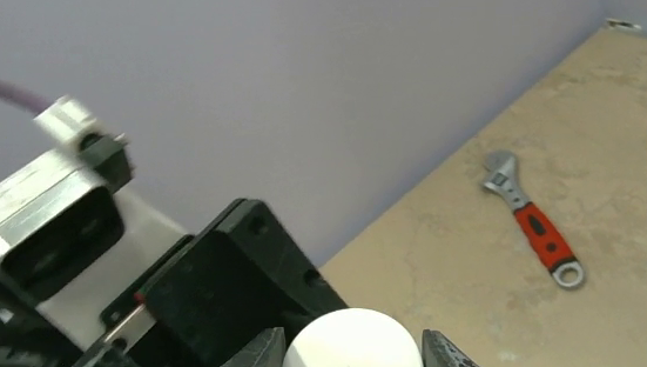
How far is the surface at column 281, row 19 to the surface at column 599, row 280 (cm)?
48.6 centimeters
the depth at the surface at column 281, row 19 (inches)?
25.8 inches
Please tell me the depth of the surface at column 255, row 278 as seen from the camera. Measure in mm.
224 millimeters
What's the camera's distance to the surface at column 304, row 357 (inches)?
5.2 inches
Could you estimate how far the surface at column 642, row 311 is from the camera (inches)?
18.8 inches
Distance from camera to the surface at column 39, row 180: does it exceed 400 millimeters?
no
